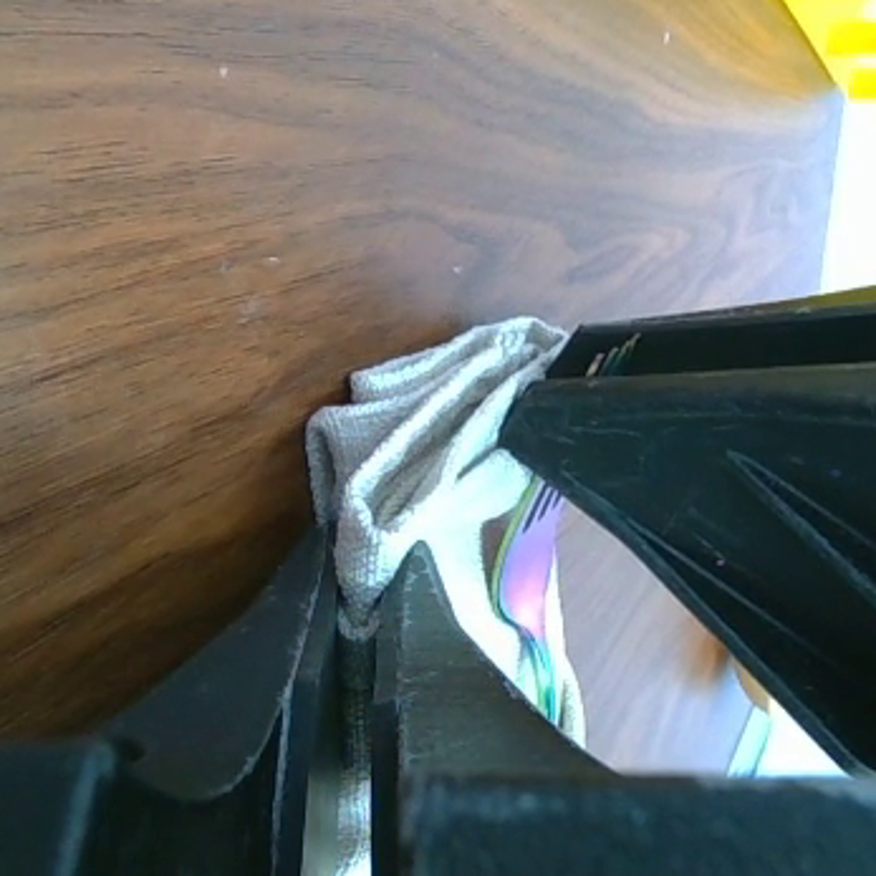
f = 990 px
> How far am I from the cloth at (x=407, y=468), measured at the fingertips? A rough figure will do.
Approximately 2cm.
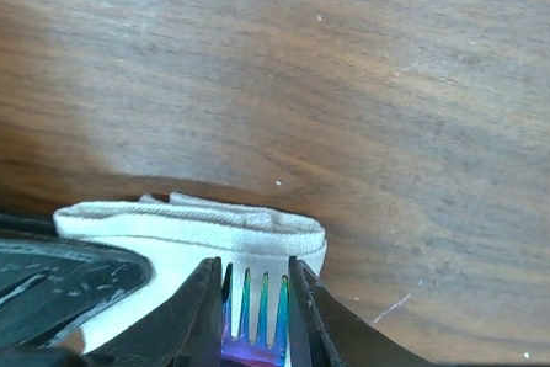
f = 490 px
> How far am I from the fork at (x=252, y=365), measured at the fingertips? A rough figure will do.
Approximately 3cm.
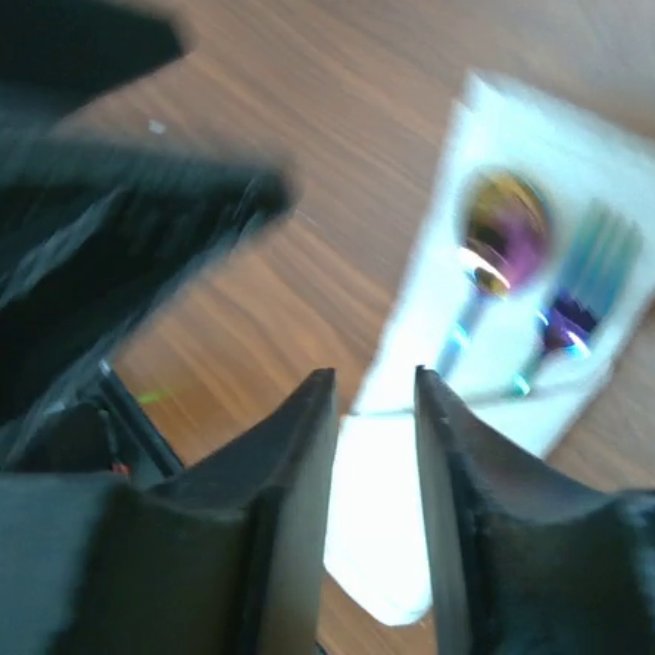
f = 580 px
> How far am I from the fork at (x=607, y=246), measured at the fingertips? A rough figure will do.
Approximately 11cm.
